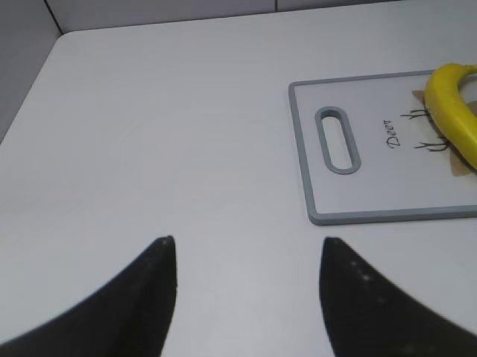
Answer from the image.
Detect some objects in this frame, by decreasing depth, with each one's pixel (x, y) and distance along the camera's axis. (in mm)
- yellow banana: [444, 103], 416 mm
- white cutting board: [396, 179], 396 mm

